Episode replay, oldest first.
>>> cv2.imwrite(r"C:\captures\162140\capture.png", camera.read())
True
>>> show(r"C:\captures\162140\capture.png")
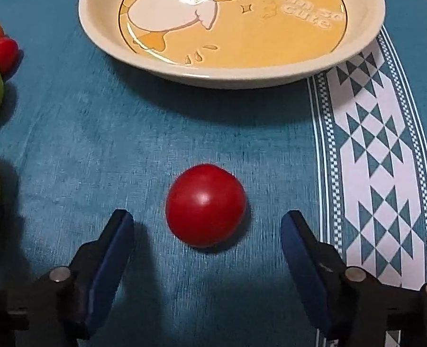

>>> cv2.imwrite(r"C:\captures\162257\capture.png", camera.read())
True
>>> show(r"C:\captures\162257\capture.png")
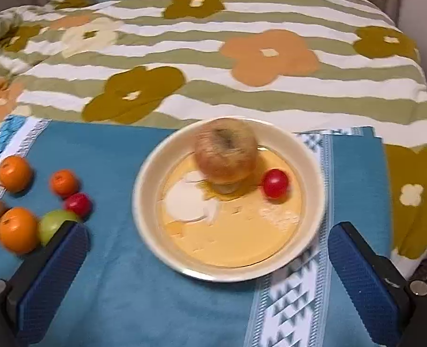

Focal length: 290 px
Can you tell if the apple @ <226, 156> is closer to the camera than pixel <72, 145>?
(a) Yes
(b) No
(a)
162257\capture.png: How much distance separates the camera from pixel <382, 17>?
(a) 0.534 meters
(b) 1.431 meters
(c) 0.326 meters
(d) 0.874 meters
(d)
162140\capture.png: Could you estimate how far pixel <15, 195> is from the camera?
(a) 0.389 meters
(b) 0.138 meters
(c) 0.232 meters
(b)
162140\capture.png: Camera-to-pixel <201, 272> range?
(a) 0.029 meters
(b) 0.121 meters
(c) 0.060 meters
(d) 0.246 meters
(b)
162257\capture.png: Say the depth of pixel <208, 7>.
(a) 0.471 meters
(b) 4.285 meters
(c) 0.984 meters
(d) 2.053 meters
(c)
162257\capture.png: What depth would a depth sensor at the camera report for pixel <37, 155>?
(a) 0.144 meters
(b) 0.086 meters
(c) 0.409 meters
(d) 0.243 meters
(c)
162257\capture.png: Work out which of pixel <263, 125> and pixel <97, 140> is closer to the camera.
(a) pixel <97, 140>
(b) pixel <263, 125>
(b)
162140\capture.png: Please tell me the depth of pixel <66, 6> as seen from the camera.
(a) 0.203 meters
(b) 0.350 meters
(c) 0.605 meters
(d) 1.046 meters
(a)
